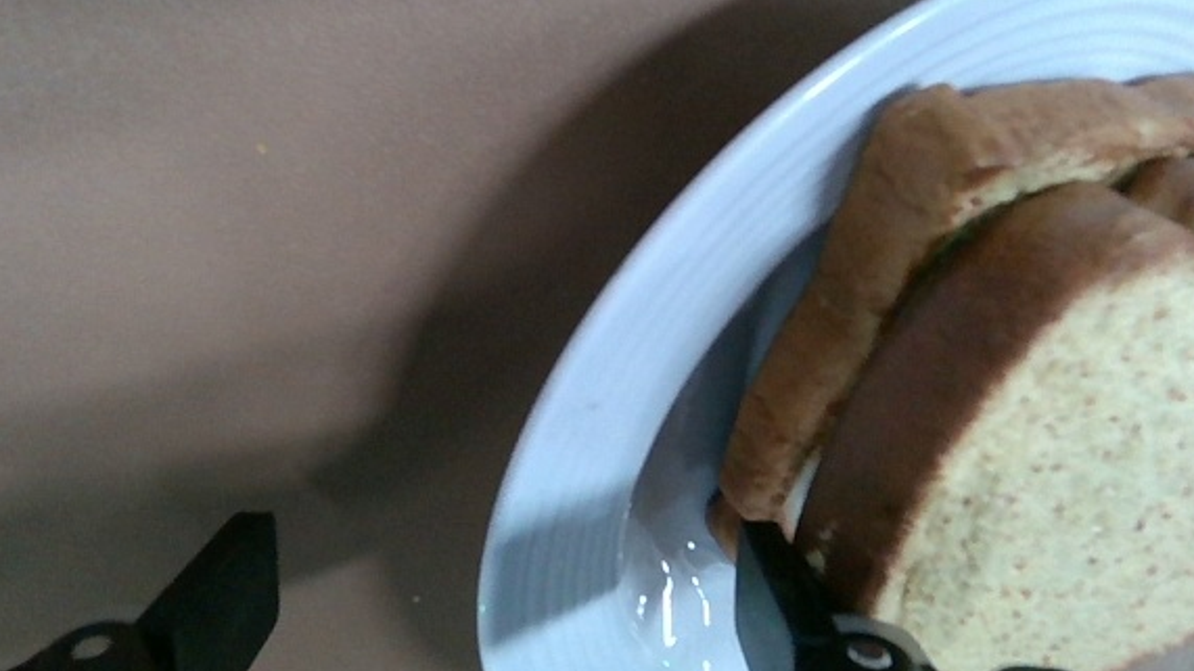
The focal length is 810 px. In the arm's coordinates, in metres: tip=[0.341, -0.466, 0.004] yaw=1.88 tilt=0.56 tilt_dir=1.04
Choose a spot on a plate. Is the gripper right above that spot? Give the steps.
Plate: pixel (605, 590)
Where the gripper would land: (507, 566)
Gap right in the image: about 0.016 m
Gap up in the image: about -0.003 m
Image right, in the arm's axes = (cos(yaw), sin(yaw)) = (cos(1.88), sin(1.88)) = (-0.304, 0.953)
Image up, in the arm's axes = (-sin(yaw), cos(yaw)) = (-0.953, -0.304)
Move = gap right * image right + gap up * image up = 0.016 * (-0.304, 0.953) + (-0.003) * (-0.953, -0.304) = (-0.002, 0.016) m
New position = tip + move = (0.341, -0.466) + (-0.002, 0.016) = (0.339, -0.450) m
Distance to move = sqrt((-0.002)^2 + 0.016^2) = 0.016 m
Lined up (within 0.02 m)? 0.016 < 0.02, so yes
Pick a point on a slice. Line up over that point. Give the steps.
Slice: pixel (1015, 500)
Where the gripper would land: (507, 566)
Gap right in the image: about 0.063 m
Gap up in the image: about 0.042 m
Image right, in the arm's axes = (cos(yaw), sin(yaw)) = (cos(1.88), sin(1.88)) = (-0.304, 0.953)
Image up, in the arm's axes = (-sin(yaw), cos(yaw)) = (-0.953, -0.304)
Move = gap right * image right + gap up * image up = 0.063 * (-0.304, 0.953) + 0.042 * (-0.953, -0.304) = (-0.059, 0.047) m
New position = tip + move = (0.341, -0.466) + (-0.059, 0.047) = (0.282, -0.419) m
Distance to move = sqrt((-0.059)^2 + 0.047^2) = 0.075 m
Lined up to begin with (within 0.02 m)? 0.075 >= 0.02, so no
